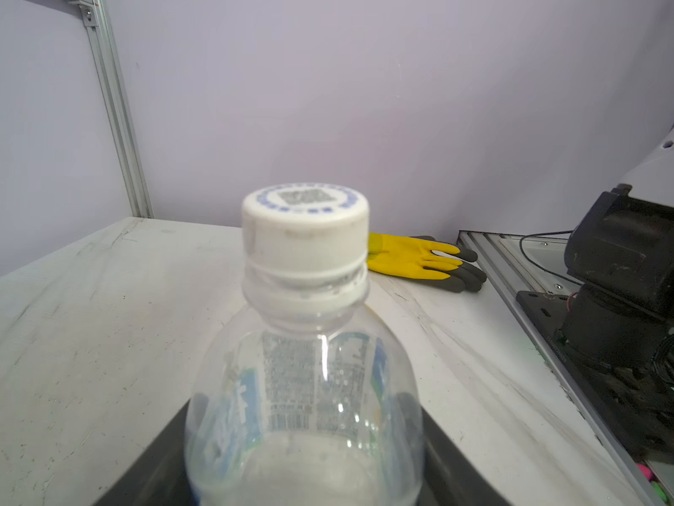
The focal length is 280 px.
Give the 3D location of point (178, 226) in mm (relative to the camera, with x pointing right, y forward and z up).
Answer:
(-332, 559, 53)

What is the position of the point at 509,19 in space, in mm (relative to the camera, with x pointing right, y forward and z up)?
(265, 474, 342)

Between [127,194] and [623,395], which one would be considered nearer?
[623,395]

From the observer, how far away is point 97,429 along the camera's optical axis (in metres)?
0.206

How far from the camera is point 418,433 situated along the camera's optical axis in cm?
8.0

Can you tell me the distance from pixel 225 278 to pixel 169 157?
36.5 centimetres

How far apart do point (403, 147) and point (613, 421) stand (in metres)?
0.446

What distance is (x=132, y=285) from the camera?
0.373 metres

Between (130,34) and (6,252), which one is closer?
(6,252)

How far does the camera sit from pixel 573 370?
0.306 meters

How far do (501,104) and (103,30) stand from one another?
74.5 centimetres

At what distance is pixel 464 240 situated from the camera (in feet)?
1.951

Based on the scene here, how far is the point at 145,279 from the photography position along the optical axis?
0.386 metres

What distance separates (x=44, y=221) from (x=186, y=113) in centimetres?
31.6

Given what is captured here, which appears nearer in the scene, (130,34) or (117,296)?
(117,296)

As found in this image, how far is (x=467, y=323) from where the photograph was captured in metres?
0.366

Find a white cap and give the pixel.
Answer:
(305, 228)

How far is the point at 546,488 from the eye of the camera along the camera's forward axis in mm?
216
